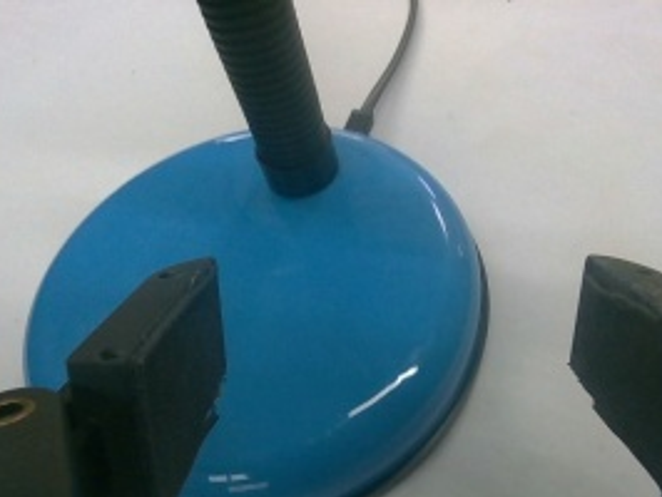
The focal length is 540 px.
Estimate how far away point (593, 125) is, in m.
0.212
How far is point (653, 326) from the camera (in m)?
0.081
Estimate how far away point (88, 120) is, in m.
0.260
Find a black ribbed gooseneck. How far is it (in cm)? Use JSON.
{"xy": [252, 26], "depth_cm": 12.7}
